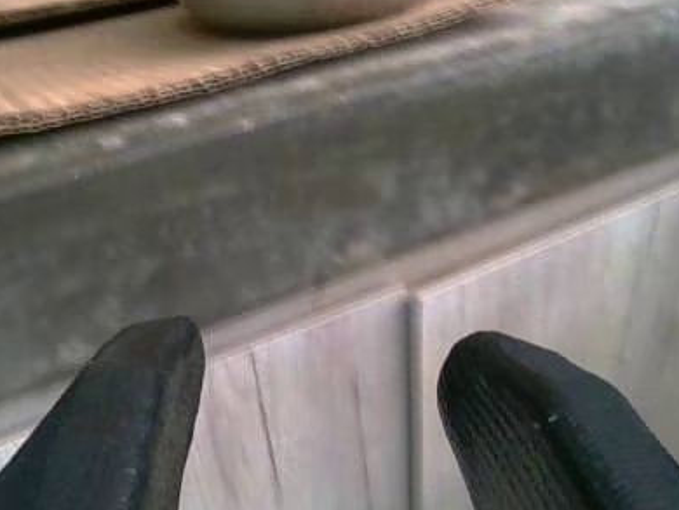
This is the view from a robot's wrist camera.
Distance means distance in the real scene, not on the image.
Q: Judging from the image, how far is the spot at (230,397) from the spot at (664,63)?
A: 25.4 centimetres
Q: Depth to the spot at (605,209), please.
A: 37.4 centimetres
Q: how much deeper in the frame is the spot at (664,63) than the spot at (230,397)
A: 6.1 centimetres
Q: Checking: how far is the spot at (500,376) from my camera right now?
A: 8.6 centimetres
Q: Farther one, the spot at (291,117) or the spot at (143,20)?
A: The spot at (143,20)
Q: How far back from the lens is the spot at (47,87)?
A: 27.9 centimetres
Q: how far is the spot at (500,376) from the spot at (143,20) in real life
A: 37.3 centimetres
